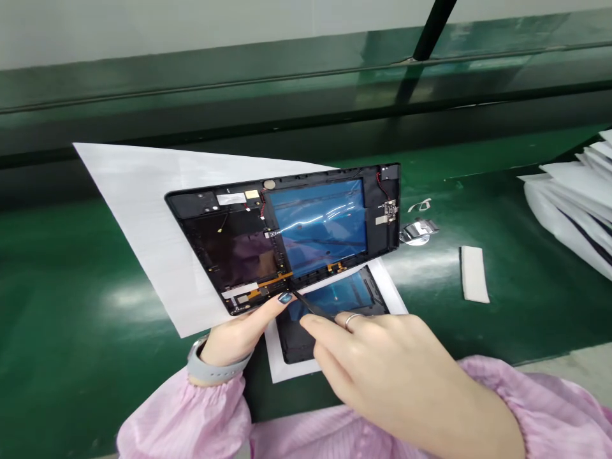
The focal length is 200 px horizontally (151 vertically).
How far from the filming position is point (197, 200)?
14.5 centimetres

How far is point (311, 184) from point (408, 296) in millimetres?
268

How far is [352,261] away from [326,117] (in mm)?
510

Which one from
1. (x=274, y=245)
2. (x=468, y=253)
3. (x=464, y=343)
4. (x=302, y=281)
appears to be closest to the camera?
(x=274, y=245)

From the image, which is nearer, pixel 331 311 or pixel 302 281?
pixel 302 281

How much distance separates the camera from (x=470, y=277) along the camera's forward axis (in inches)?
11.82

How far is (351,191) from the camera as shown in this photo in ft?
0.694

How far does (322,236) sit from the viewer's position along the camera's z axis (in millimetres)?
213

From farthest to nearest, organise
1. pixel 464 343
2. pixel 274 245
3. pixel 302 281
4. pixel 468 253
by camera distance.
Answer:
pixel 468 253
pixel 464 343
pixel 302 281
pixel 274 245

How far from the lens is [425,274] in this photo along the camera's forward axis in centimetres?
31.2

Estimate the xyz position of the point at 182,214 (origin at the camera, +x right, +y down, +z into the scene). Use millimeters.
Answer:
(-87, -15, 143)

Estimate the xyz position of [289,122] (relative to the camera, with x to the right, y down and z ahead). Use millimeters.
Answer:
(-42, -360, 501)

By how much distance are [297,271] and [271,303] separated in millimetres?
48

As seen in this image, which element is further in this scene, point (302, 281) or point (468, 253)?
point (468, 253)

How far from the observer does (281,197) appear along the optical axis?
177mm

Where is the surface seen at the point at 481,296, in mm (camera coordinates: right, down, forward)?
(258, 130, 286)

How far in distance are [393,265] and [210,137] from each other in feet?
1.925

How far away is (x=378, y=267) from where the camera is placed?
12.00 inches

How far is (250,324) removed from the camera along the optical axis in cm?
18.3

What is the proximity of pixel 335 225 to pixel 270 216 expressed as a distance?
75 mm

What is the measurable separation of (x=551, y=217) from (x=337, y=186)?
40.9 centimetres

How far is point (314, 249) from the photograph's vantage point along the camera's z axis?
0.214 meters
